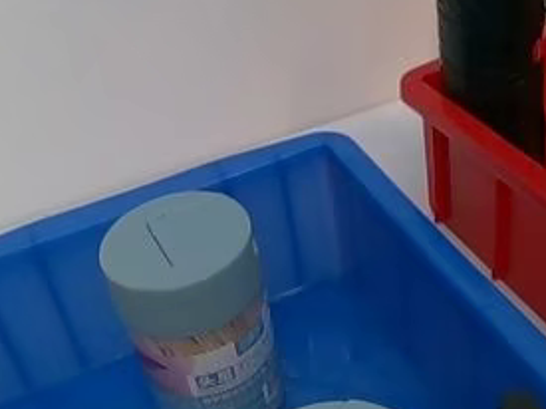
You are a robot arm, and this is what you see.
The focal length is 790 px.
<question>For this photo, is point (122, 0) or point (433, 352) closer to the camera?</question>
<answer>Point (433, 352)</answer>
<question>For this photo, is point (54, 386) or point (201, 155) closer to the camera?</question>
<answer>Point (54, 386)</answer>
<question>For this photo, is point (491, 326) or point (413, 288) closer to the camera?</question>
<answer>Point (491, 326)</answer>
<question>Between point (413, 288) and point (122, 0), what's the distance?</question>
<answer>202 mm</answer>
